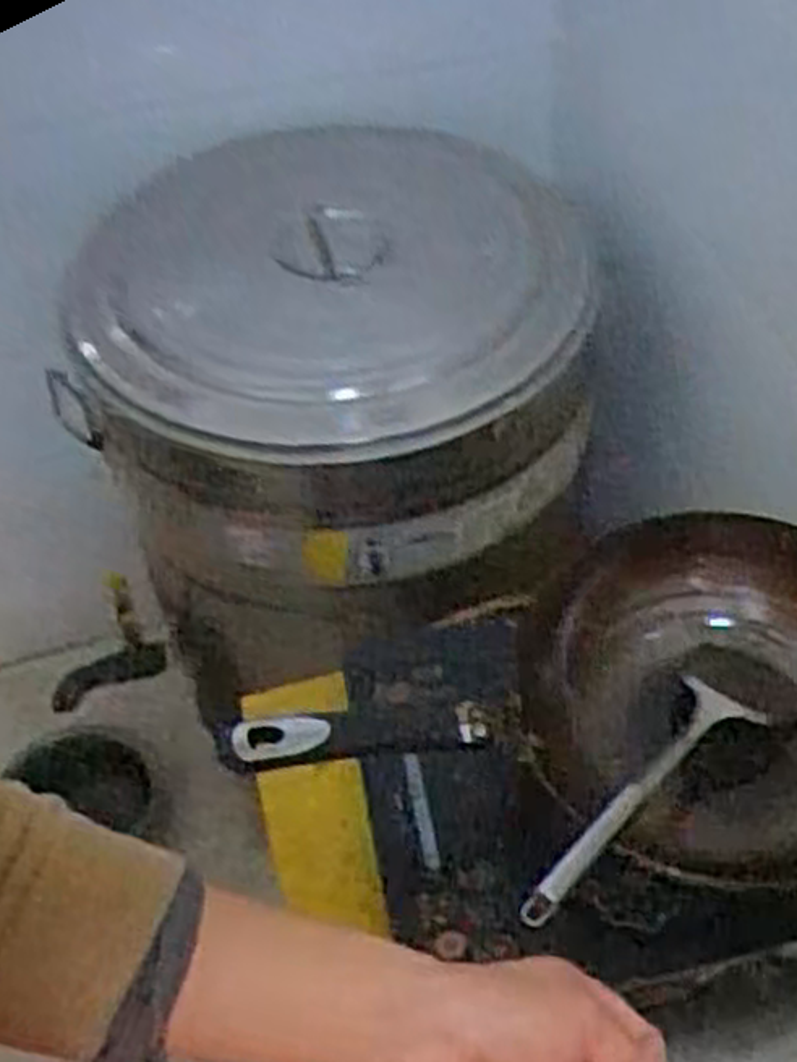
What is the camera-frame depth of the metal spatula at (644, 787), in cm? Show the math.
Edges: (519, 920), (754, 708)
Real span across the view: about 20.0 cm
Span in pixels = sqrt((754 - 519)^2 + (920 - 708)^2) = 316 px
Focal length: about 1260 px
Depth = focal length * real span / span in pixels = 1260 * 20.0 / 316 = 79.7 cm
